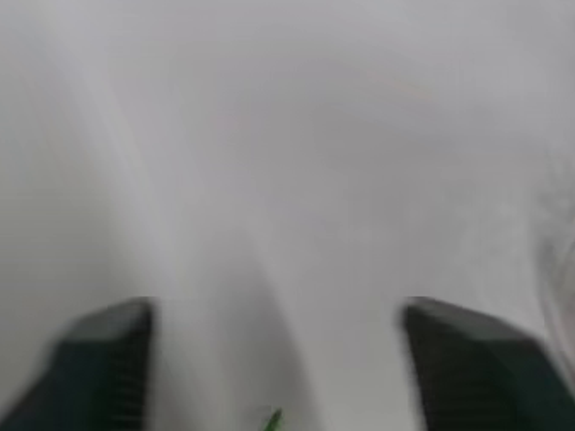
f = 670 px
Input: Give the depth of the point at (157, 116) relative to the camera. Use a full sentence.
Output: The point at (157, 116) is at a depth of 17 cm.
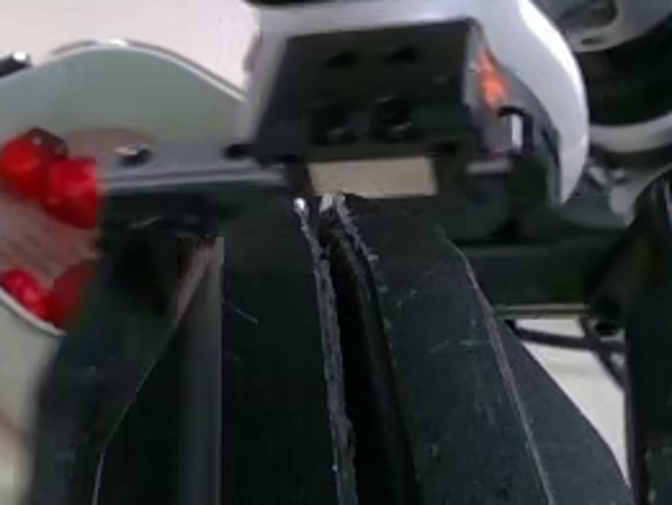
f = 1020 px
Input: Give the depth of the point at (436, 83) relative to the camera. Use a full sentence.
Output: The point at (436, 83) is at a depth of 16 cm.
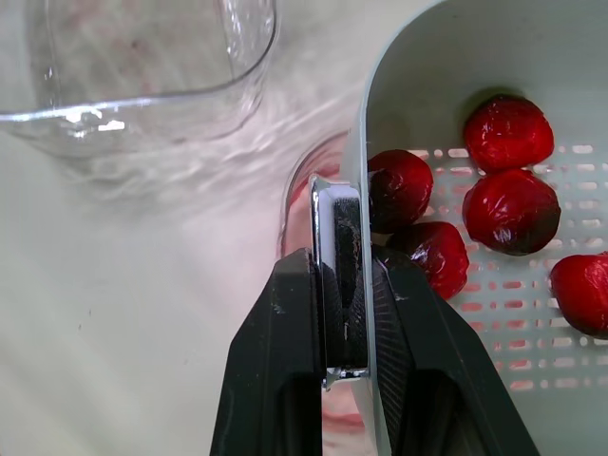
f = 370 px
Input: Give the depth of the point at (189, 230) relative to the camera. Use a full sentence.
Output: The point at (189, 230) is at a depth of 23 cm.
